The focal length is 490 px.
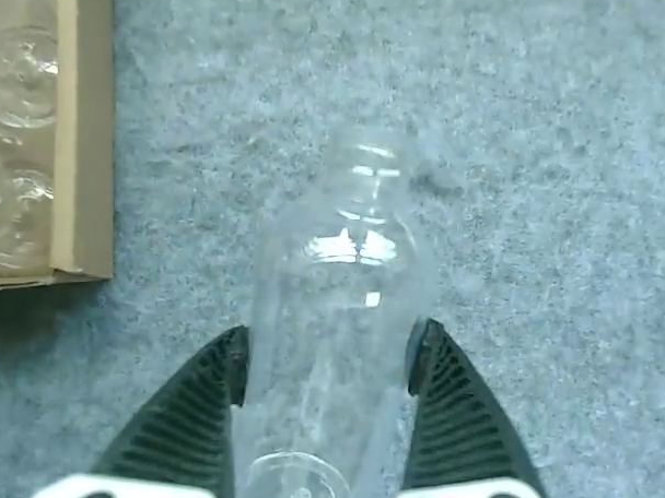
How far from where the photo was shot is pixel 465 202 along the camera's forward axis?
7.60 inches

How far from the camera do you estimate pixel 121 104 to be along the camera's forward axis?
0.18 m

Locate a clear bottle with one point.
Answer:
[350, 236]

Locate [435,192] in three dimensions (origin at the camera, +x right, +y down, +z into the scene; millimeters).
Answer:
(41, -22, 192)

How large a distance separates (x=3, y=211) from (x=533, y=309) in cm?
19.5

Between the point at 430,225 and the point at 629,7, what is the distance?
13.6cm

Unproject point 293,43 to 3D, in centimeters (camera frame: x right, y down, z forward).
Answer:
(-1.5, -8.0, 19.2)

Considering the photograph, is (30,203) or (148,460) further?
(30,203)

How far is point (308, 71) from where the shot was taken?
0.627 ft

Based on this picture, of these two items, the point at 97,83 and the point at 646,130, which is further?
the point at 646,130

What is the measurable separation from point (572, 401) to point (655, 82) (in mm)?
141

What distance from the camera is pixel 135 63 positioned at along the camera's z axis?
184mm

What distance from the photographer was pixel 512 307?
0.19 meters

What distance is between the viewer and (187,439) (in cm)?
8.9

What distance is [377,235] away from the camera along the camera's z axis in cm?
17.1

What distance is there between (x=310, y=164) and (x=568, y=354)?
12.5 cm

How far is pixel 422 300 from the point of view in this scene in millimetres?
181

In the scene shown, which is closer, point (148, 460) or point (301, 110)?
point (148, 460)
